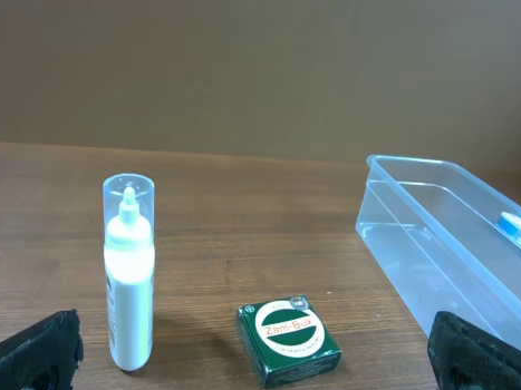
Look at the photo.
How far should the hand move laterally to line up with the white calamine lotion bottle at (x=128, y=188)? No need to be exact. For the white calamine lotion bottle: 7 centimetres left.
What is the lateral distance, with direction, from the gripper tips to the green Zam-Buk box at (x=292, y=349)? No need to be exact. 3 centimetres right.
How much does the wrist need to advance for the fingertips to be even with the white calamine lotion bottle? No need to be exact. It's 12 centimetres.
